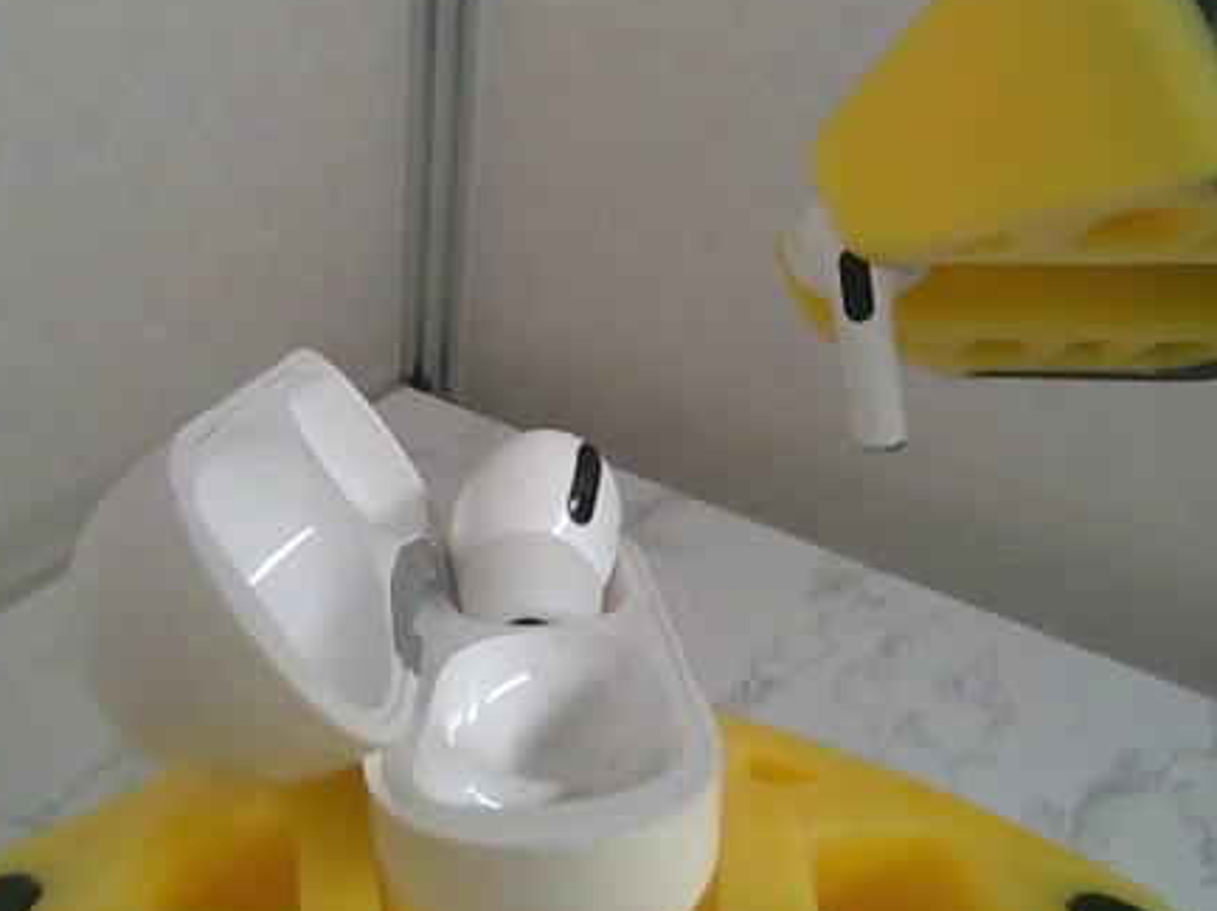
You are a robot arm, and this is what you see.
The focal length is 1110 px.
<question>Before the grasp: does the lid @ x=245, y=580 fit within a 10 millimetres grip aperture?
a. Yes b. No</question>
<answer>b. No</answer>
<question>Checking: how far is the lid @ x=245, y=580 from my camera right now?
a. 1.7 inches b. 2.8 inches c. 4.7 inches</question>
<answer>b. 2.8 inches</answer>
